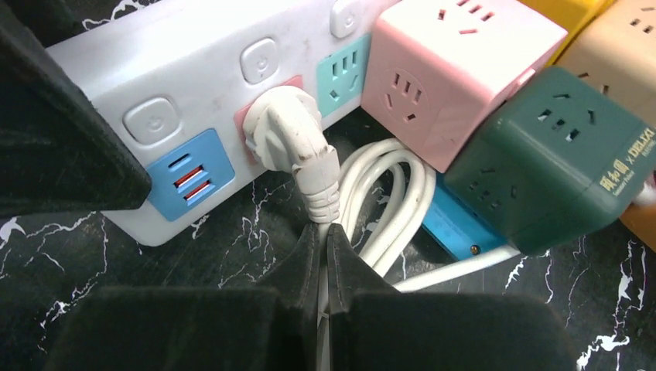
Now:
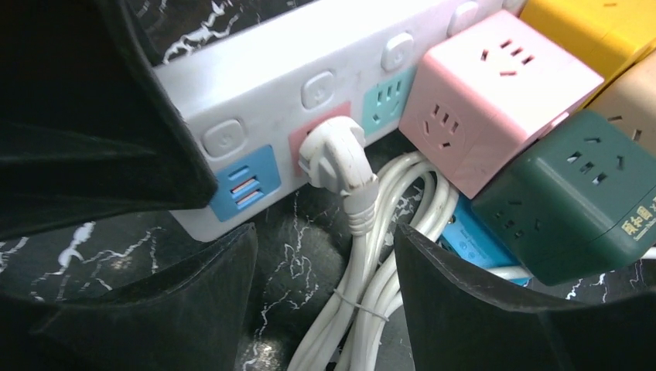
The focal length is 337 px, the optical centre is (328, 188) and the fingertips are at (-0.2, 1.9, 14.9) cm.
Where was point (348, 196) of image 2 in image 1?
[300, 170]
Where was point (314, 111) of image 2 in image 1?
[259, 87]
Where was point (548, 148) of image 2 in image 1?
[517, 108]
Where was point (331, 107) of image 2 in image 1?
[279, 82]
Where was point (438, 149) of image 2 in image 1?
[403, 123]
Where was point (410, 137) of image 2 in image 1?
[374, 115]
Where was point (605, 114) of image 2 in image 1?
[572, 70]
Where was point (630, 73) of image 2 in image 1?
[594, 26]
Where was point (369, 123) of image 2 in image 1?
[327, 101]
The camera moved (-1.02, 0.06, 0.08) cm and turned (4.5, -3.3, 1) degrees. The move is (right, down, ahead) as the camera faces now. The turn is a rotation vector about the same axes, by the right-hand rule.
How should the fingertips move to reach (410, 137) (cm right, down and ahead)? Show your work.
Same point in image 1: (374, 115)
Lens distortion: small
Without the rotation = (374, 115) rotated by (-4.5, 3.3, -1) degrees = (392, 141)
Parallax in x = 392 - 410 = -18 px
Pixels from centre = 392 - 328 = 64 px
Depth = (focal length * move right - pixels from centre * move ahead) / parallax = (337 * (-1.02) - 64 * 0.08) / (-18) = (-343.74 - 5.12) / (-18) = -348.86 / (-18) = 19.4 cm
Right of the camera = (x - centre x) * depth / focal length = (410 - 328) * 19.4 / 337 = 4.7 cm
Down from the camera = (y - centre y) * depth / focal length = (137 - 188) * 19.4 / 337 = -2.9 cm
From the fingertips = (right, down, depth) - fingertips = (4.7, -2.9, 19.4) - (-0.2, 1.9, 14.9) = (4.9, -4.8, 4.5) cm
If I closed now, would that point be between the fingertips? no
